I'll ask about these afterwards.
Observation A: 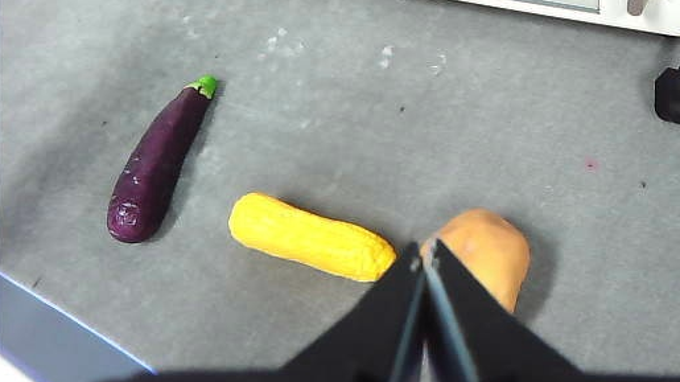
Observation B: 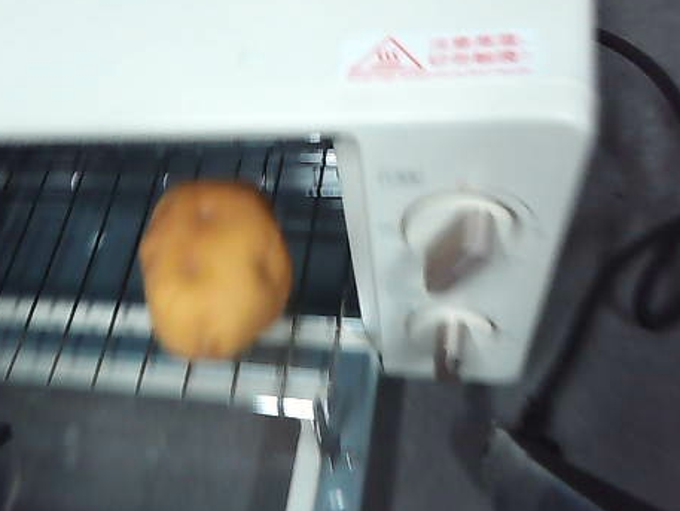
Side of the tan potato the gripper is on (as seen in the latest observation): right
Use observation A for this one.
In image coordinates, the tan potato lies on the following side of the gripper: right.
